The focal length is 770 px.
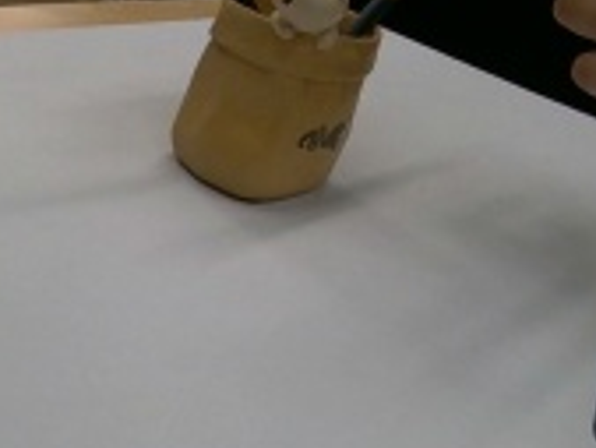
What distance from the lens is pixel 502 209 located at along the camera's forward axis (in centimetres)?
43.4

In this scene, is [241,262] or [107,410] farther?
[241,262]

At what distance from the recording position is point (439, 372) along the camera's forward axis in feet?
0.925

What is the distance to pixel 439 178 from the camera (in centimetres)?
44.8

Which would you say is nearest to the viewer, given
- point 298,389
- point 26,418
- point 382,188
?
point 26,418

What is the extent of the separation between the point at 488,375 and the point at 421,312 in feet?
0.122

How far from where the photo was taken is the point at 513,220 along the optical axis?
1.396 feet

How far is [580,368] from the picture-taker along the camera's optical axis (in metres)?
0.316

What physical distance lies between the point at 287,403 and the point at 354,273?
96mm

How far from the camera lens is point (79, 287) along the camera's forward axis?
255 mm

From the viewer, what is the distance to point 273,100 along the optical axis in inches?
12.99

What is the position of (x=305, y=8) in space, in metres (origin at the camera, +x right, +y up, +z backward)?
(0.001, 0.083, -0.308)

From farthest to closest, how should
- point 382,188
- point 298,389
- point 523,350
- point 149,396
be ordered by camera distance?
point 382,188
point 523,350
point 298,389
point 149,396

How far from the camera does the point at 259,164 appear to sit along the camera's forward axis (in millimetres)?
339

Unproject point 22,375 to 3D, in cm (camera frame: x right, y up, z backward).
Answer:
(-7.9, -4.4, -21.0)

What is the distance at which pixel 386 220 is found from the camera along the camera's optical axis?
0.379 metres

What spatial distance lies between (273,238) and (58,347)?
125 millimetres

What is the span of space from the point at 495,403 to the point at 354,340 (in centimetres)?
5.1

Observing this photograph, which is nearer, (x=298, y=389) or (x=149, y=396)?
(x=149, y=396)

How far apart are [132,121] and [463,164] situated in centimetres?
20.0

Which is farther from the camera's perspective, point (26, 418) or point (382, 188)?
point (382, 188)

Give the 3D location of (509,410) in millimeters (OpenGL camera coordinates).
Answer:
(70, -64, -276)

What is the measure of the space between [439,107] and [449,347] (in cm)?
29.2
